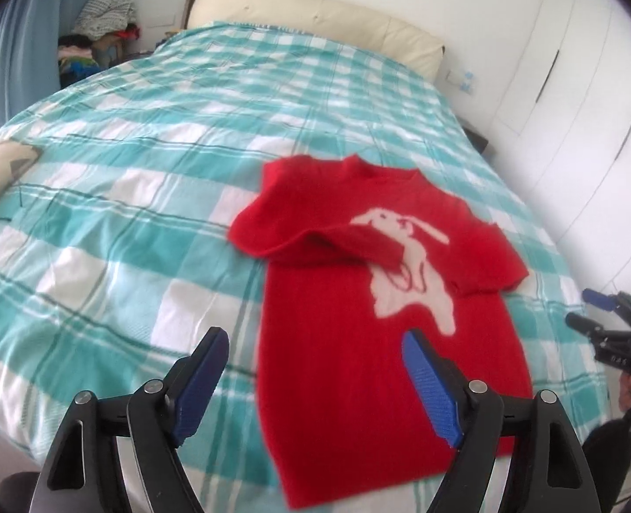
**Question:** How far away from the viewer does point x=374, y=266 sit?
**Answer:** About 32.9 centimetres.

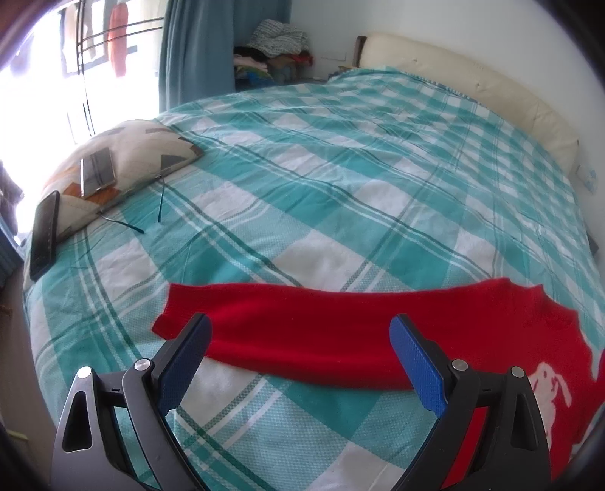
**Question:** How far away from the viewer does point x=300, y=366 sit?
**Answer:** About 20.0 centimetres.

